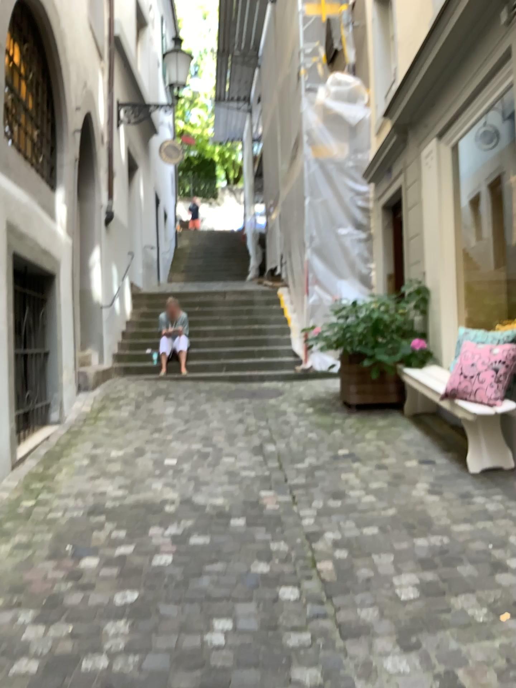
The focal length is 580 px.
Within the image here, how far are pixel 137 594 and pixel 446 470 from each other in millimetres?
2149

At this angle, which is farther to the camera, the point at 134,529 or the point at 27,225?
the point at 27,225

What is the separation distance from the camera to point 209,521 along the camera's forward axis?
3135mm

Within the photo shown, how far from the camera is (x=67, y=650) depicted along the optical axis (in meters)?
2.04

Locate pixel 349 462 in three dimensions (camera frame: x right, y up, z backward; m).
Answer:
(0.63, -0.84, -4.04)

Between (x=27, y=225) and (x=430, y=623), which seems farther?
(x=27, y=225)

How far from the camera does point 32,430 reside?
4543 millimetres

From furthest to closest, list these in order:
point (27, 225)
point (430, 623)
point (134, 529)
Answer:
point (27, 225) → point (134, 529) → point (430, 623)

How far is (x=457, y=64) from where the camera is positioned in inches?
169

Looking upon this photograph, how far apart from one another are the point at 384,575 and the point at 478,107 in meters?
3.39

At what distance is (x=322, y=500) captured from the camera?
11.2 ft

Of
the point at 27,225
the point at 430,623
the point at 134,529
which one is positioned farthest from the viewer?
the point at 27,225

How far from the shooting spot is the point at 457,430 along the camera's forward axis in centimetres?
439

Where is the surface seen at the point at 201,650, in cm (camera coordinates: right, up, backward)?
(-20, -109, -204)

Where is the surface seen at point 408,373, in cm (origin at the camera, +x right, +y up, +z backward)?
(119, -25, -461)

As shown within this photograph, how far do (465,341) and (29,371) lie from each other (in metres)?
3.29

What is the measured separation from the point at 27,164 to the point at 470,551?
13.0 feet

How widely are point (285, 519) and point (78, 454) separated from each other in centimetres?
196

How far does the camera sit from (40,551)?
9.18ft

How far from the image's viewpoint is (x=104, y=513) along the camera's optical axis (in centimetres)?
325

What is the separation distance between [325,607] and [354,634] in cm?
20

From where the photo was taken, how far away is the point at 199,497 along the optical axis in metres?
3.49
